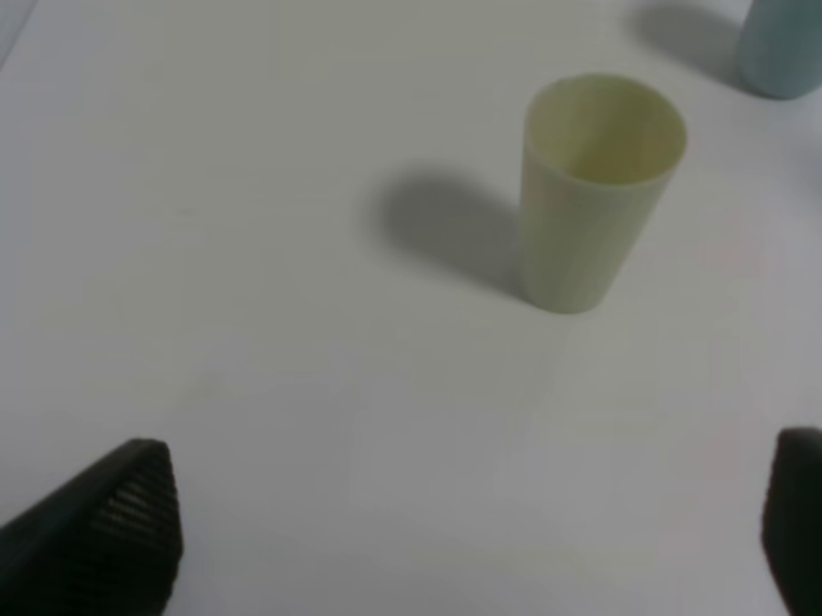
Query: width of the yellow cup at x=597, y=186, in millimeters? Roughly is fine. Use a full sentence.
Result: The breadth of the yellow cup at x=597, y=186 is about 58 mm.
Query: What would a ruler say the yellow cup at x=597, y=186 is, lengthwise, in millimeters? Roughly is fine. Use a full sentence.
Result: End to end, the yellow cup at x=597, y=186 spans about 104 mm.
